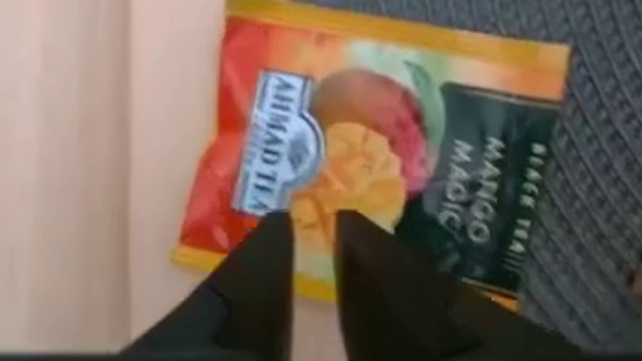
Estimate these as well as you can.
Seen from the camera, of the orange mango tea sachet at x=376, y=151 and the spot at pixel x=195, y=319 the further one is the orange mango tea sachet at x=376, y=151.
Going straight from the orange mango tea sachet at x=376, y=151 to the spot at pixel x=21, y=206 covers 0.085 m.
From where the picture was taken, the spot at pixel x=160, y=26 is about 0.140 m away.
From the lens, the spot at pixel x=21, y=206 is about 0.137 m away.
The distance between the lens and the spot at pixel x=184, y=255 is 0.138 m.
Measured from the camera, the spot at pixel x=595, y=244 is 0.140 m away.
